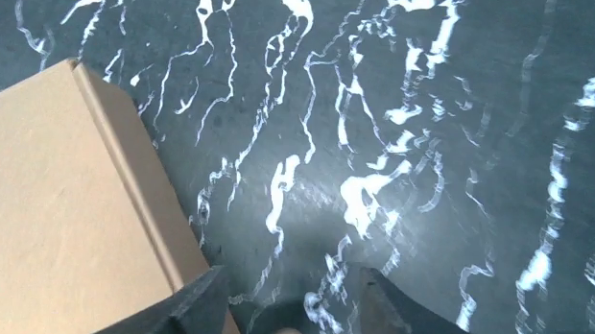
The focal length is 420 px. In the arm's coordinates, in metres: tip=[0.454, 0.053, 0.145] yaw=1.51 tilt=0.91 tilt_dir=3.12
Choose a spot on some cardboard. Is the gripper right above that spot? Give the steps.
Cardboard: pixel (50, 241)
Where the gripper would land: (308, 259)
Offset right in the image ≈ -0.137 m
Offset up in the image ≈ 0.013 m
Image right, in the arm's axes = (cos(yaw), sin(yaw)) = (cos(1.51), sin(1.51)) = (0.061, 0.998)
Image up, in the arm's axes = (-sin(yaw), cos(yaw)) = (-0.998, 0.061)
Move = offset right × image right + offset up × image up = -0.137 × (0.061, 0.998) + 0.013 × (-0.998, 0.061) = (-0.021, -0.136) m
Target = tip + move = (0.454, 0.053) + (-0.021, -0.136) = (0.433, -0.083) m
Length of the move = √((-0.021)² + (-0.136)²) = 0.138 m
Lined up (within 0.02 m)? 0.138 ≥ 0.02, so no
